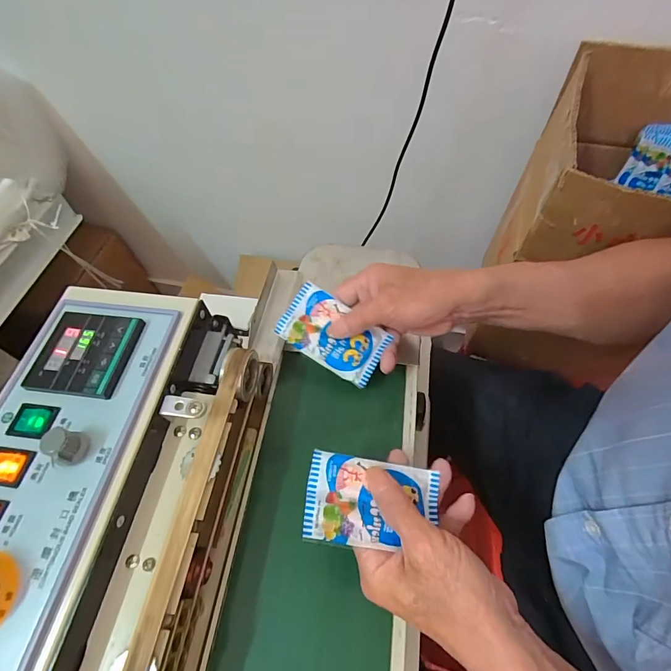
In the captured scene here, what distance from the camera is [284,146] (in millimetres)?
759

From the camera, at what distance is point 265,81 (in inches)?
23.13

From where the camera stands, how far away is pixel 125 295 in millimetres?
355

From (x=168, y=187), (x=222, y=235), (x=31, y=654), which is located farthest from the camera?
(x=222, y=235)

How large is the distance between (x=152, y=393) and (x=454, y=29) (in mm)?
615

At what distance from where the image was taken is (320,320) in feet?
1.257

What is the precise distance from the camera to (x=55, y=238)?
791 mm

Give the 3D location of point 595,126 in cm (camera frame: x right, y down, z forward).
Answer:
(38.9, -31.3, 57.6)

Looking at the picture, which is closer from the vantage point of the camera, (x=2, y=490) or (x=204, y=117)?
(x=2, y=490)

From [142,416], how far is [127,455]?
28 millimetres

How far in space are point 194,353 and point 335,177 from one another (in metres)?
0.653

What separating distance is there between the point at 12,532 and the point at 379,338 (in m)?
0.317

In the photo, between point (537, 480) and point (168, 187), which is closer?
point (537, 480)

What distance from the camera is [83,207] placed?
1.199 m

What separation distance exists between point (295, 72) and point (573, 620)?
0.718 metres

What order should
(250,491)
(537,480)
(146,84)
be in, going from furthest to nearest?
(146,84) > (537,480) > (250,491)

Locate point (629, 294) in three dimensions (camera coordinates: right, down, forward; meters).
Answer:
(0.258, -0.036, 0.337)

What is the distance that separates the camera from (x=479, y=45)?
590 millimetres

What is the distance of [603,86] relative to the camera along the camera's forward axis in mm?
534

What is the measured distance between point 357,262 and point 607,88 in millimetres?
435

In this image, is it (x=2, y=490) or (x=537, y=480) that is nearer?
(x=2, y=490)

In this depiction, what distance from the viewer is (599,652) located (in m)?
0.296

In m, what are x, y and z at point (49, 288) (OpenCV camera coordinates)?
(-0.634, -0.103, 0.852)
